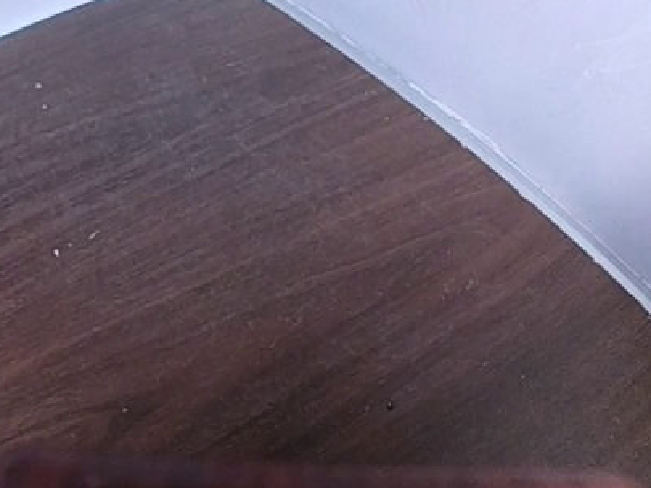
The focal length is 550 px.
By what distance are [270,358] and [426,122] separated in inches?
7.79

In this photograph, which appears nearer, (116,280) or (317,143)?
(116,280)

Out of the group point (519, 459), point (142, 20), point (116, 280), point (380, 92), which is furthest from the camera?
point (142, 20)

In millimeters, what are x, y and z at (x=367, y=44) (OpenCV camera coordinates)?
(41, -188, 490)

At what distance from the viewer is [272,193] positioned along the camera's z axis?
0.311 metres

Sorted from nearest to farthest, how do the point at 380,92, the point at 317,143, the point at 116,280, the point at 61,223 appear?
the point at 116,280 → the point at 61,223 → the point at 317,143 → the point at 380,92

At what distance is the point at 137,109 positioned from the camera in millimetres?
361

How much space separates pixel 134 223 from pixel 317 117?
14.0 centimetres

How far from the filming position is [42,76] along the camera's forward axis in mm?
393

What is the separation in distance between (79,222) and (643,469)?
0.324 metres

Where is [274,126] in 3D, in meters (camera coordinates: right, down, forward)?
(-0.033, -0.077, 0.350)

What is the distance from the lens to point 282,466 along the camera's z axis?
0.213 metres

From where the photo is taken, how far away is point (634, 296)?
272 mm

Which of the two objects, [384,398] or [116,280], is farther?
[116,280]

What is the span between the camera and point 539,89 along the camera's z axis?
0.350 meters

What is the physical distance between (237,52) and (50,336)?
267 mm

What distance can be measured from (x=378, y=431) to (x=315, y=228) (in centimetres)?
11.6

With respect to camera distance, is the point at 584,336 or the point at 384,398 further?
the point at 584,336

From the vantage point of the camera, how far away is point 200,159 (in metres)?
0.328

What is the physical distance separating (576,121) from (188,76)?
27.9 cm

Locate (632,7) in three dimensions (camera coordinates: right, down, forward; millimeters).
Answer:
(178, -134, 260)

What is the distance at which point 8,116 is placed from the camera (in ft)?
1.181

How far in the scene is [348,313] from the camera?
261 mm
